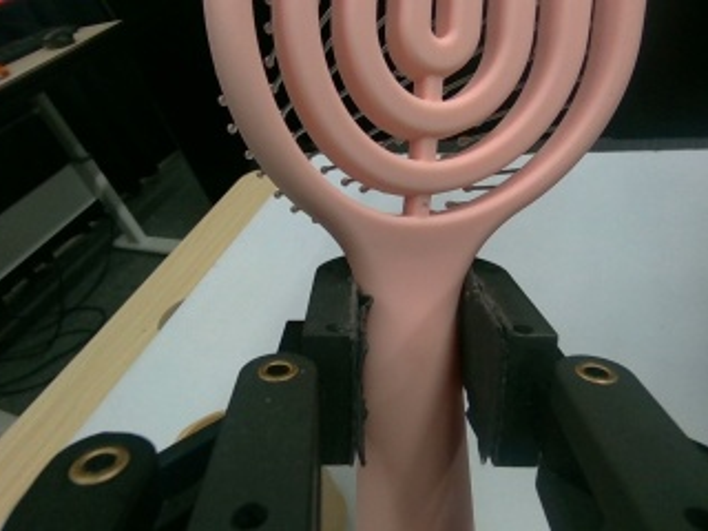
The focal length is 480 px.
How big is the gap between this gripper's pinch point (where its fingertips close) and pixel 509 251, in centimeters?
29.2

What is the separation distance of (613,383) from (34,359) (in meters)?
1.797

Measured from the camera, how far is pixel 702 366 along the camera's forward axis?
272 mm

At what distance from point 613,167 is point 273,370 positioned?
435 millimetres

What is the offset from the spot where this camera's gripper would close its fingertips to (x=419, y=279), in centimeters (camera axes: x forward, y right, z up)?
(-2.4, -0.1, 0.4)

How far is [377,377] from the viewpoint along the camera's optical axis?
0.090 metres

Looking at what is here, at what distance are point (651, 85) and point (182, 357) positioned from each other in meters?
0.763

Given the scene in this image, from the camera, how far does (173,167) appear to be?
7.620 feet

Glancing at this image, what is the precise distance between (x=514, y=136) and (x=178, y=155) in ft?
8.257

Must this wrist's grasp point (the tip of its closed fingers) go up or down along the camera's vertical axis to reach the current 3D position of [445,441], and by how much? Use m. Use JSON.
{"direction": "down", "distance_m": 0.027}

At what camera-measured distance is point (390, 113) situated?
78 millimetres

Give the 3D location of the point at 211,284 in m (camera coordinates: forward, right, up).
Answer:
(0.458, -0.135, -0.018)

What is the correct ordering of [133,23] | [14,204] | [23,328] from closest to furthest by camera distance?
[133,23]
[14,204]
[23,328]

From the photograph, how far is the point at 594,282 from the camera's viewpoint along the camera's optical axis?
0.337 metres

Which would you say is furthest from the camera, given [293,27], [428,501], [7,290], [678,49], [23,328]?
[7,290]

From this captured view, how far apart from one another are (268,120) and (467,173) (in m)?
0.035

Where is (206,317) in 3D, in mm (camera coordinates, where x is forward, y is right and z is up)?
(423, -129, -46)

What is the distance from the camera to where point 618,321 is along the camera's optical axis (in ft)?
1.011

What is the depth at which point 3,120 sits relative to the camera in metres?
1.438

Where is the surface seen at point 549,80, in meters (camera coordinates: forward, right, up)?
(0.081, 0.034, 0.032)

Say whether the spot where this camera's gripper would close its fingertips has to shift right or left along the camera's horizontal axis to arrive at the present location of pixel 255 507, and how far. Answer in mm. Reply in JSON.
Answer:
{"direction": "left", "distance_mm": 23}

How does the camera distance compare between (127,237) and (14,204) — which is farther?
(127,237)

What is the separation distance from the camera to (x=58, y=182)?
1618 mm

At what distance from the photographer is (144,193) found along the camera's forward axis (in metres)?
2.197

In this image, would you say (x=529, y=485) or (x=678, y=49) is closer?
(x=529, y=485)

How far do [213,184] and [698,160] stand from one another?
1.444 m

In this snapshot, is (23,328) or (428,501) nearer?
(428,501)
